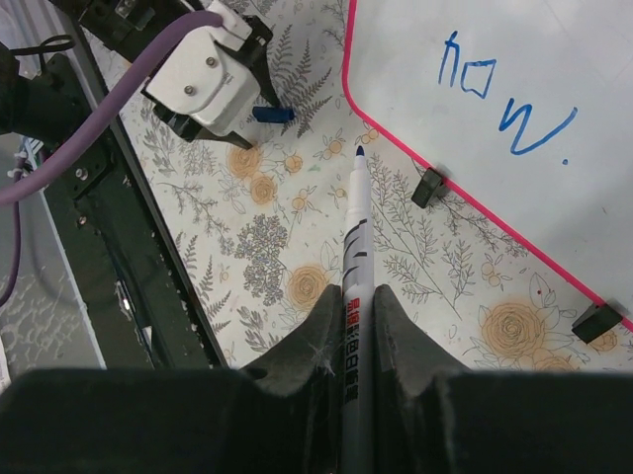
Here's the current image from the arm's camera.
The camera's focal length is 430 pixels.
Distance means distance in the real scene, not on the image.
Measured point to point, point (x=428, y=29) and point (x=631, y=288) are 0.198 meters apart.
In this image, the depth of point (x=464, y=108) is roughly 0.263 meters.
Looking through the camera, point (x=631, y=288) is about 0.231 meters away.
